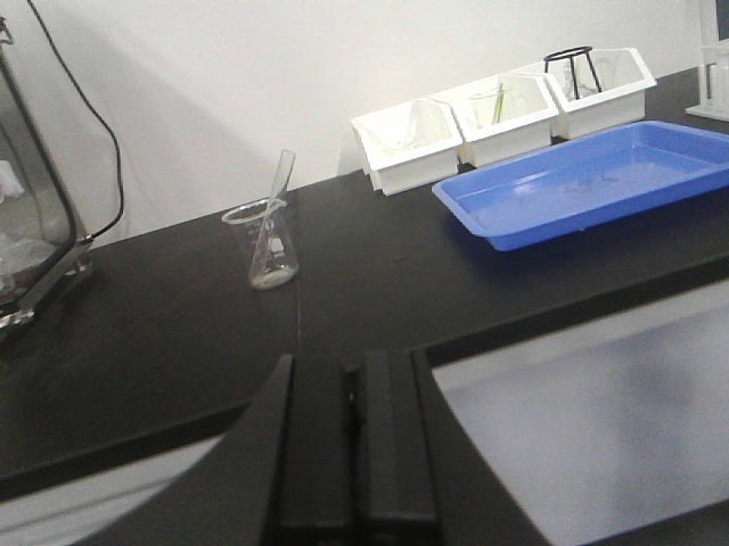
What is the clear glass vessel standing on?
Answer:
The clear glass vessel is standing on the black countertop.
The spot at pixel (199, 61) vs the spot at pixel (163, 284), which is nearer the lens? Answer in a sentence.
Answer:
The spot at pixel (163, 284) is closer.
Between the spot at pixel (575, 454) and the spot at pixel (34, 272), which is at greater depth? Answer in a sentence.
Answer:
The spot at pixel (575, 454) is farther.
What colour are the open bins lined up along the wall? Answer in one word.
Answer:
White
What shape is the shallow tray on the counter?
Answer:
The shallow tray is rectangular.
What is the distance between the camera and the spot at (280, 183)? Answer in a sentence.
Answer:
Its depth is about 71.5 cm.
